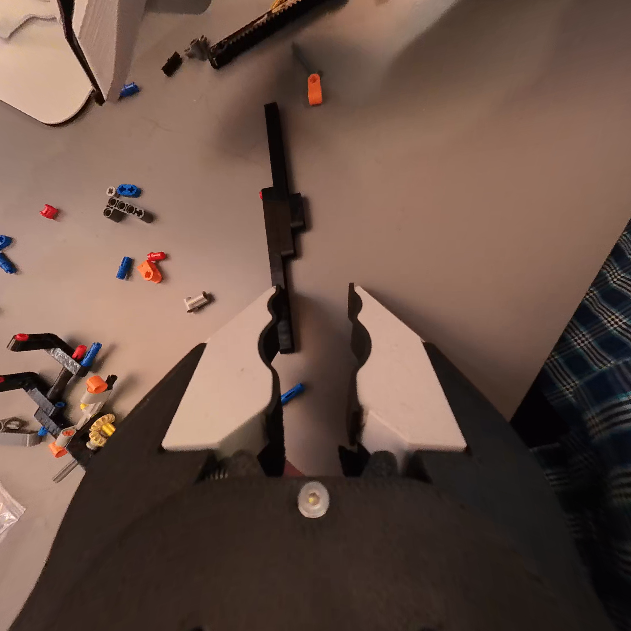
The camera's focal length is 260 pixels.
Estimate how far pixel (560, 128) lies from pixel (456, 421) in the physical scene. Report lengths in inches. 7.1 in
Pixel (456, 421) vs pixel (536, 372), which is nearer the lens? pixel (456, 421)
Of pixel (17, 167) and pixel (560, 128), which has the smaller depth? pixel (560, 128)
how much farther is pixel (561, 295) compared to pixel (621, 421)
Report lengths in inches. 1.7 in
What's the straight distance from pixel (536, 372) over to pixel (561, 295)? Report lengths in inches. 1.6 in
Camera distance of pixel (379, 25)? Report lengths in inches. 6.6 in
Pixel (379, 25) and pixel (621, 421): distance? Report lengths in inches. 9.6 in
